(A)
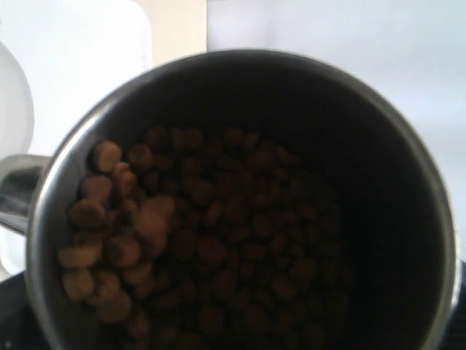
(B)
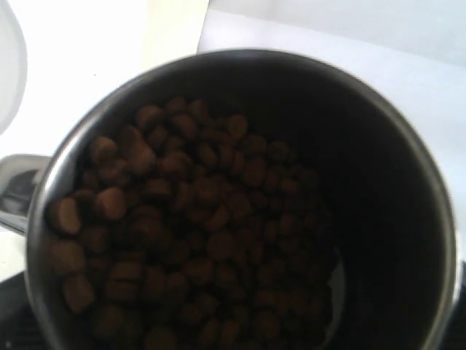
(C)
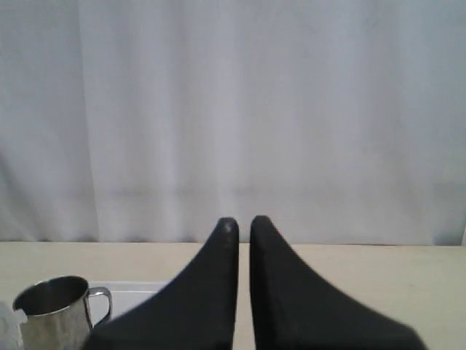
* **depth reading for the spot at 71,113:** 73.3 cm.
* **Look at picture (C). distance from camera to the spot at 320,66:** 63.4 cm.
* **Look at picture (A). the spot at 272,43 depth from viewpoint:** 57.0 cm.
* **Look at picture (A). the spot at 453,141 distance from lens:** 47.9 cm.
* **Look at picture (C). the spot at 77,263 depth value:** 70.7 cm.
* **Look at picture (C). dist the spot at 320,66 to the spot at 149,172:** 39.0 cm.
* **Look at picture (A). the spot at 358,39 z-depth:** 51.3 cm.
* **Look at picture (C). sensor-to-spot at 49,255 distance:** 75.0 cm.
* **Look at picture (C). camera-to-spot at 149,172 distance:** 73.9 cm.
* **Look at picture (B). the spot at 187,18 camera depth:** 58.7 cm.
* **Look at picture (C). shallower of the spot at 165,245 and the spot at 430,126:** The spot at 430,126.
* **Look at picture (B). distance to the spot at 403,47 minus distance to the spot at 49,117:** 14.6 cm.
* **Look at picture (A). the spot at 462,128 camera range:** 47.3 cm.
